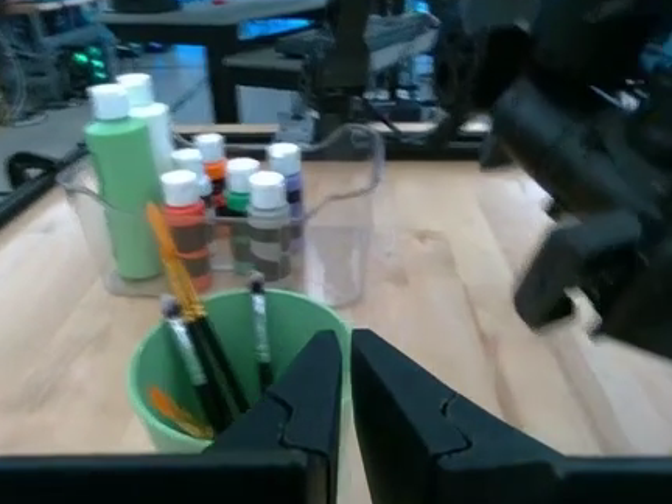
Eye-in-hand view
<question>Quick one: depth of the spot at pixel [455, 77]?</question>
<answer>approx. 13.3 in</answer>
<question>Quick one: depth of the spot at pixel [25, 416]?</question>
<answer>approx. 12.4 in</answer>
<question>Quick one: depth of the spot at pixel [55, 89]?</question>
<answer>approx. 168.2 in</answer>
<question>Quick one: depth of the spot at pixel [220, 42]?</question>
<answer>approx. 44.1 in</answer>
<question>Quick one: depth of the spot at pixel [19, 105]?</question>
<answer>approx. 159.2 in</answer>
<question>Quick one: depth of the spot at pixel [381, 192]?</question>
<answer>approx. 24.8 in</answer>
